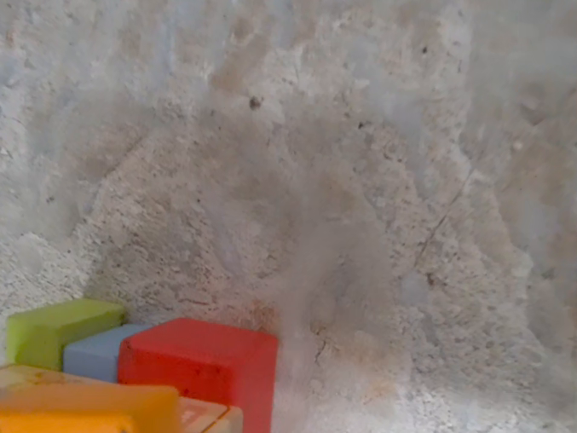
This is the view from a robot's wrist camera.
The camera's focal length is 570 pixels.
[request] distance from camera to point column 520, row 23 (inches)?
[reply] About 5.2 inches.
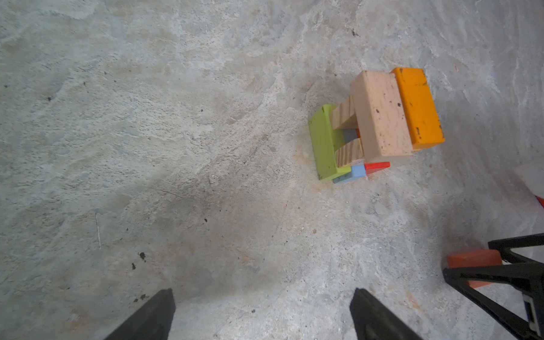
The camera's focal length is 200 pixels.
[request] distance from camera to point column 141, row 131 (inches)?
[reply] About 6.4 inches.
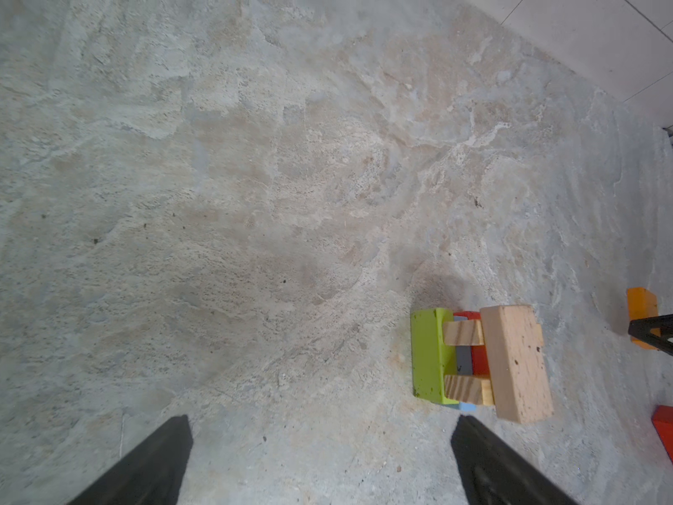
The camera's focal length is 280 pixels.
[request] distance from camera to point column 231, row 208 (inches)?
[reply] About 7.5 inches.
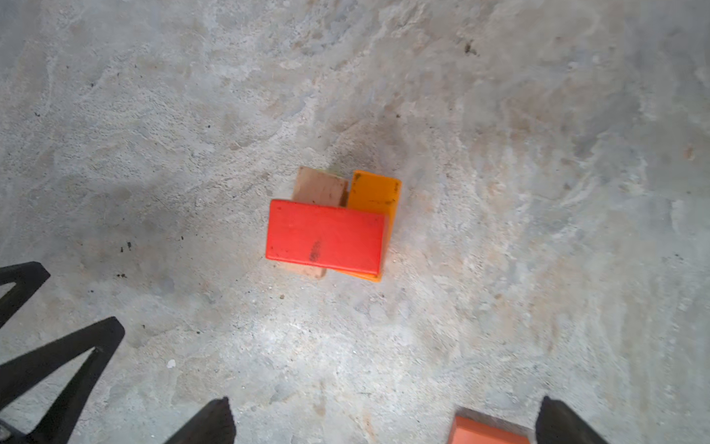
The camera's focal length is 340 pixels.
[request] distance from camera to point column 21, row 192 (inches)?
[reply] About 13.0 inches.
